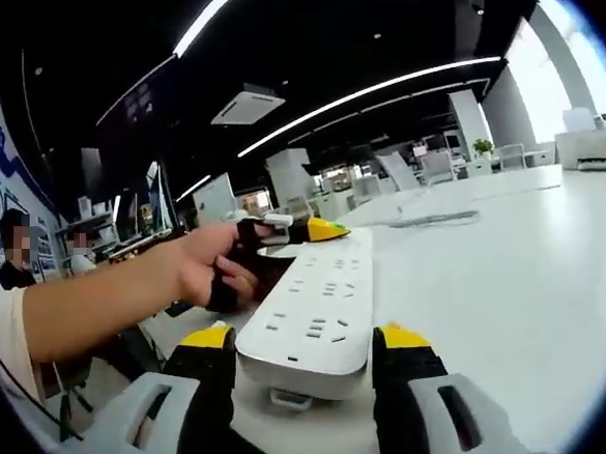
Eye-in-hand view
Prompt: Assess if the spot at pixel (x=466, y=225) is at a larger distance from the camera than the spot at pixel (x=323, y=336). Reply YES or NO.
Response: YES

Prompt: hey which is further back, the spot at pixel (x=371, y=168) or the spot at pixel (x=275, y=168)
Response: The spot at pixel (x=275, y=168)

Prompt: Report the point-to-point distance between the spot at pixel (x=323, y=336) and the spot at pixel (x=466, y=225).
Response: 1.1 feet

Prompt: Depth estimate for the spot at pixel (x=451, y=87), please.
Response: 12.2 feet

